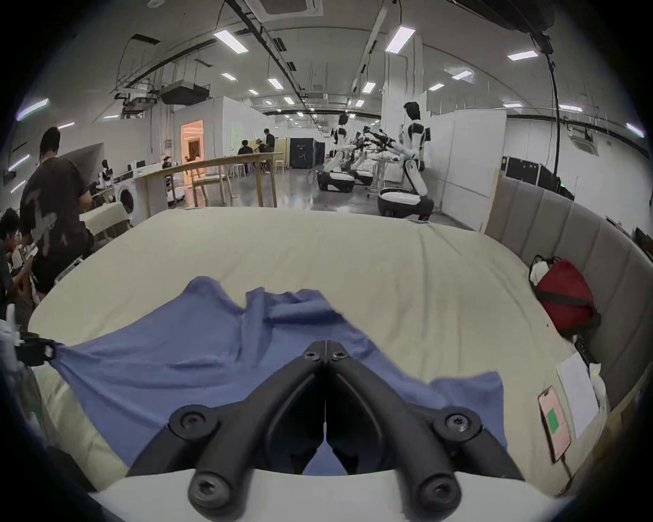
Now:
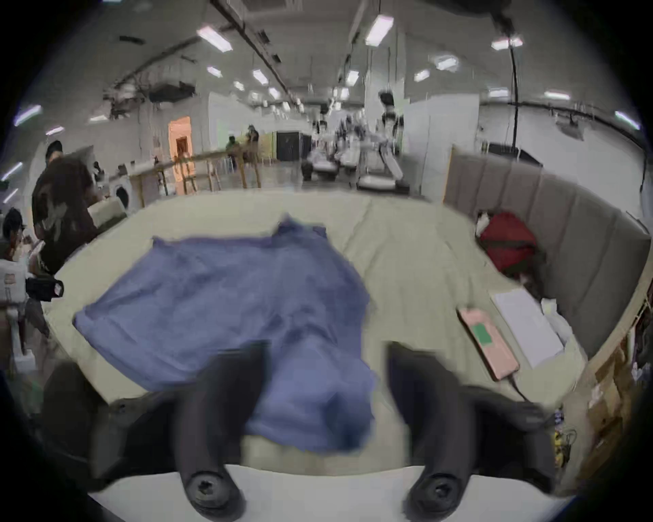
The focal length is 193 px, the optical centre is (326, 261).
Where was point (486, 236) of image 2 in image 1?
[543, 287]
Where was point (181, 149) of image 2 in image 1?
[192, 151]
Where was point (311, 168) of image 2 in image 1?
[328, 178]
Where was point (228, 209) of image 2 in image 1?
[245, 238]
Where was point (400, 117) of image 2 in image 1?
[426, 131]
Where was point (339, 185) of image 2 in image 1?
[355, 196]
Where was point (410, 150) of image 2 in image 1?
[431, 164]
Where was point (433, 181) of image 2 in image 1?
[457, 198]
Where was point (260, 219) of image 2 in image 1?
[293, 260]
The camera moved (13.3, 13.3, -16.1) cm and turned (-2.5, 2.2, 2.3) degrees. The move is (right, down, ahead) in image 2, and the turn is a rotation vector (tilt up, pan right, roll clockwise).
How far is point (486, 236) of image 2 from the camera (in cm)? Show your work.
Same point in image 1: (543, 287)
Lens distortion: too large to triangulate
Depth by eye: about 52.3 cm
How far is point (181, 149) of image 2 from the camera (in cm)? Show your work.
Same point in image 1: (192, 151)
Lens distortion: too large to triangulate
Depth by eye: about 519.1 cm
